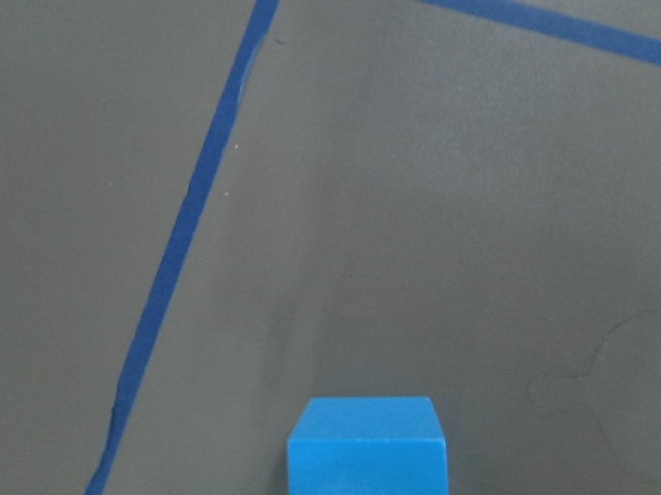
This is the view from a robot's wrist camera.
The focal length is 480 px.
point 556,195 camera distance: 191 mm
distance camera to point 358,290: 197 mm
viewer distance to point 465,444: 190 mm
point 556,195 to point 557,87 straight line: 44 mm
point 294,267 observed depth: 200 mm
